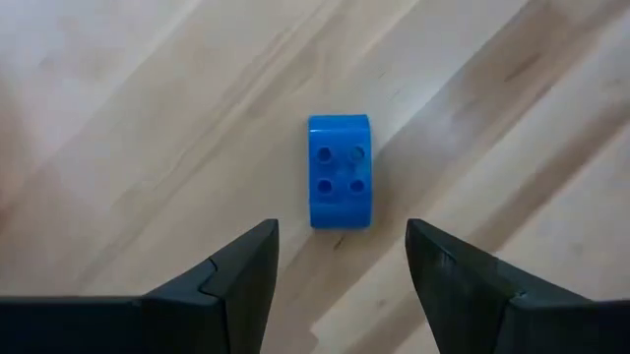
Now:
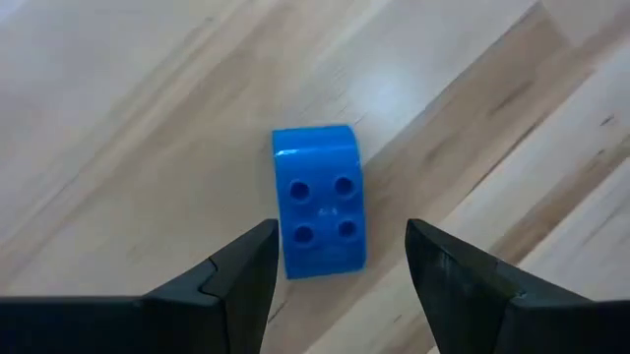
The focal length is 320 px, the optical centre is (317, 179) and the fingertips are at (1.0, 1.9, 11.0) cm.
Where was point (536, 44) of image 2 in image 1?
[542, 23]
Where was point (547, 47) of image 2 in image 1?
[552, 24]
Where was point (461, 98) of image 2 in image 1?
[478, 71]
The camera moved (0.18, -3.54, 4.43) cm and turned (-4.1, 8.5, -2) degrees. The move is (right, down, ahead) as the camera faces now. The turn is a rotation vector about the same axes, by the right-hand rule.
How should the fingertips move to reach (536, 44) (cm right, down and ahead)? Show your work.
Same point in image 1: (542, 23)
Lens distortion: small
With the camera's turn undone = (542, 23) rotated by (4.1, -8.5, 2) degrees = (489, 16)
Shift in x = 489 - 536 = -47 px
Pixels from centre = 489 - 317 = 172 px
Depth = (focal length × move right - pixels from centre × move ahead) / shift = (320 × 0.18 - 172 × 4.43) / (-47) = (57.6 - 761.96) / (-47) = -704.36 / (-47) = 15.0 cm
Right of the camera ≈ 10.4 cm
Down from the camera ≈ -6.4 cm
Offset = (right, down, depth) - fingertips = (10.4, -6.4, 15.0) - (1.0, 1.9, 11.0) = (9.4, -8.3, 4.0) cm
Would the fingertips close on that exact spot? no
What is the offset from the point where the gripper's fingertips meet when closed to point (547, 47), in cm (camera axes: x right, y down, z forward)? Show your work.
Same point in image 1: (552, 24)
Lens distortion: small
With the camera's turn undone = (552, 24) rotated by (4.1, -8.5, 2) degrees = (497, 18)
Shift in x = 497 - 547 = -50 px
Pixels from centre = 497 - 317 = 180 px
Depth = (focal length × move right - pixels from centre × move ahead) / shift = (320 × 0.18 - 180 × 4.43) / (-50) = (57.6 - 797.4) / (-50) = -739.8 / (-50) = 14.8 cm
Right of the camera ≈ 10.8 cm
Down from the camera ≈ -6.2 cm
Offset = (right, down, depth) - fingertips = (10.8, -6.2, 14.8) - (1.0, 1.9, 11.0) = (9.8, -8.1, 3.8) cm
Would the fingertips close on that exact spot? no
